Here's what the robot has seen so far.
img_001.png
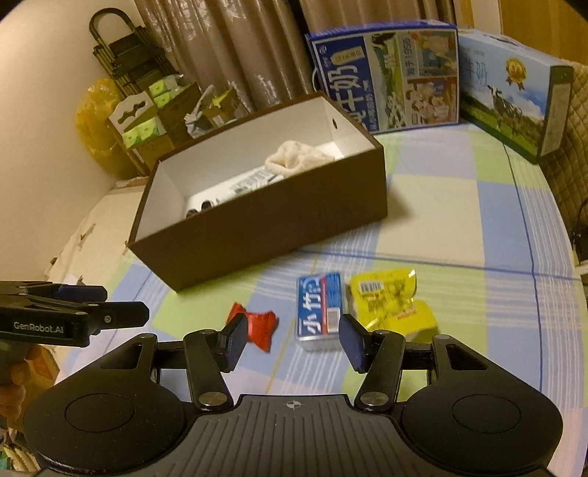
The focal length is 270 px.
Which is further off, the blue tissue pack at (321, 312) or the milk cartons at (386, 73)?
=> milk cartons
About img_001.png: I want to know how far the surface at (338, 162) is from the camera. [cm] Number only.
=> 28.9
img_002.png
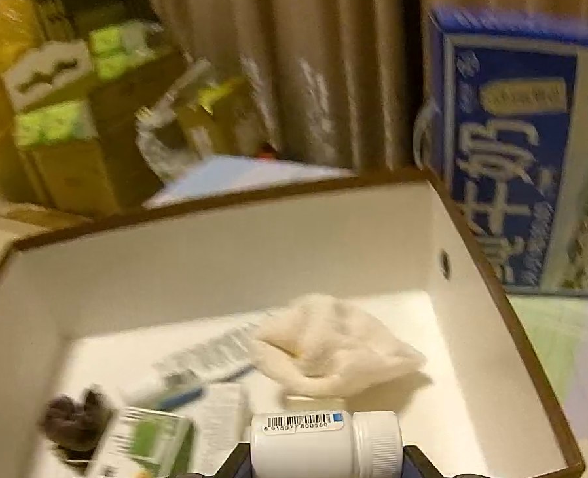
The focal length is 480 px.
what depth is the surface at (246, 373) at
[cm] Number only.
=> 35.7
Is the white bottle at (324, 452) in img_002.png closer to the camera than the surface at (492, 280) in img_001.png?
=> Yes.
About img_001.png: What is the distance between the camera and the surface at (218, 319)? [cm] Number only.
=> 34.7
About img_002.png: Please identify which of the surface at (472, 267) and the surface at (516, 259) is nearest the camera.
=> surface at (472, 267)
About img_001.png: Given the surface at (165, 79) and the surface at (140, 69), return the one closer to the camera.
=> surface at (165, 79)
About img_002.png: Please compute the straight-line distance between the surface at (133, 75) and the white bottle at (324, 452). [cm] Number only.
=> 123.3
